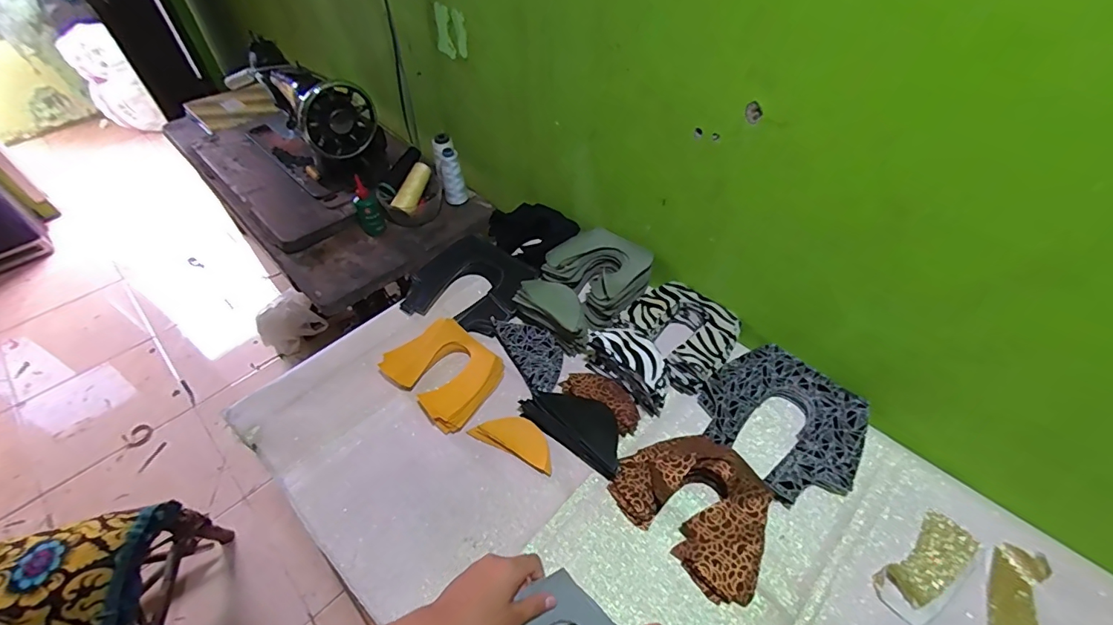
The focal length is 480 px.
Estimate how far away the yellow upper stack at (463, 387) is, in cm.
69.0
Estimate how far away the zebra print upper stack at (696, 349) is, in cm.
71.6
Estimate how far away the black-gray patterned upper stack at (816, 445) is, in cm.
62.9
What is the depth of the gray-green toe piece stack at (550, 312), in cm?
71.6
